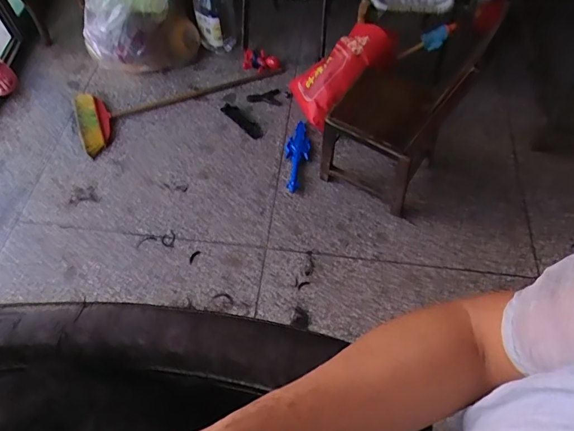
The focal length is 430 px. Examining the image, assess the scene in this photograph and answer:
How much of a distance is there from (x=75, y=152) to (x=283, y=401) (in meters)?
1.643

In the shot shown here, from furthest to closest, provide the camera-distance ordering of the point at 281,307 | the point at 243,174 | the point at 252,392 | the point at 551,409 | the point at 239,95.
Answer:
the point at 239,95 → the point at 243,174 → the point at 281,307 → the point at 252,392 → the point at 551,409

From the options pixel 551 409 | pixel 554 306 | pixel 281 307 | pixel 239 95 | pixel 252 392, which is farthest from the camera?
pixel 239 95

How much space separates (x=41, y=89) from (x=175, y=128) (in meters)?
0.633

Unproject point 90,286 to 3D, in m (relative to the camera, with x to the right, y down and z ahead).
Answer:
(-0.639, 0.232, 1.390)

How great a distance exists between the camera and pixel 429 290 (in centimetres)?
136.4

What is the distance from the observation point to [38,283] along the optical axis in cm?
139.8

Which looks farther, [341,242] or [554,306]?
[341,242]

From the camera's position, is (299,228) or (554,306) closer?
(554,306)

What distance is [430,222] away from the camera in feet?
4.933

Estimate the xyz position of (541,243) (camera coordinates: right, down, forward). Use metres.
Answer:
(0.872, 0.095, 1.460)

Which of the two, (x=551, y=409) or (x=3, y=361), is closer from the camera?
(x=551, y=409)

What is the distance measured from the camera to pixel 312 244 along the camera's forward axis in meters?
1.449

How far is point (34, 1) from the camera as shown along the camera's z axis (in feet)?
6.280

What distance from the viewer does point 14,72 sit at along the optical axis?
185.1 centimetres

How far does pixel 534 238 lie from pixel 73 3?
7.017 ft

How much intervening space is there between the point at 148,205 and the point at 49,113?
2.136ft

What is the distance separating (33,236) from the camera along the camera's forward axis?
58.10 inches

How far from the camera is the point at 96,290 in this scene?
1383 millimetres

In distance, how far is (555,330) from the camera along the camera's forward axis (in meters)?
0.251

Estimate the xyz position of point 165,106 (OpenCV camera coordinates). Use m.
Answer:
(-0.521, -0.466, 1.829)

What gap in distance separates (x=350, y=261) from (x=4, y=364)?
1.138m

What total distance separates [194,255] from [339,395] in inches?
47.70
